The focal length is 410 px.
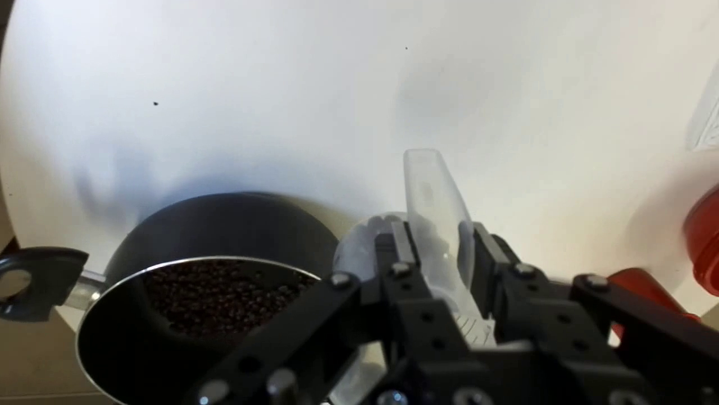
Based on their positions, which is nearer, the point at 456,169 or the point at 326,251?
the point at 326,251

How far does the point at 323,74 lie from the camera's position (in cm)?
34.0

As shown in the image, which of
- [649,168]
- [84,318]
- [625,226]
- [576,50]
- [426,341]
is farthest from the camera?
[625,226]

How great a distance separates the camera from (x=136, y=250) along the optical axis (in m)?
0.333

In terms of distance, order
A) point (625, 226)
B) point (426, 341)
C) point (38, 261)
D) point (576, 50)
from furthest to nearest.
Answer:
1. point (625, 226)
2. point (576, 50)
3. point (38, 261)
4. point (426, 341)

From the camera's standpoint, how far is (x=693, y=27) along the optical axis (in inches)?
14.50

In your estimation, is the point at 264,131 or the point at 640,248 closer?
the point at 264,131

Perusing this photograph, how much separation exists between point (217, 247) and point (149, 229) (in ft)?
0.270

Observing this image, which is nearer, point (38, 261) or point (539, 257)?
point (38, 261)

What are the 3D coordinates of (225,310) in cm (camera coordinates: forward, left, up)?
(49.6, 16.2, -12.9)

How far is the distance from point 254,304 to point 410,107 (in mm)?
302

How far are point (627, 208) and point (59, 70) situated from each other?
1.917 feet

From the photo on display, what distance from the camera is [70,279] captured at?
304 millimetres

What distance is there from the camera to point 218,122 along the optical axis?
350 mm

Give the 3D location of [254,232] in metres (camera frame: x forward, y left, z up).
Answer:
(0.336, 0.086, -0.024)

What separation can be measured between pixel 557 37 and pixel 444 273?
287mm

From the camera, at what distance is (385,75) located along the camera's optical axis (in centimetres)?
34.8

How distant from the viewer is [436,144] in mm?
396

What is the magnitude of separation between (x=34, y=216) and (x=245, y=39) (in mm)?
257

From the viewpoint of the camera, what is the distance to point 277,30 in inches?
12.37

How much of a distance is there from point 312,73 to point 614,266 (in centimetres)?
48.4

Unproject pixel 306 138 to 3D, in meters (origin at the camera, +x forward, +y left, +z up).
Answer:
(0.371, 0.049, 0.059)

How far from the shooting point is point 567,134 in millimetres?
414
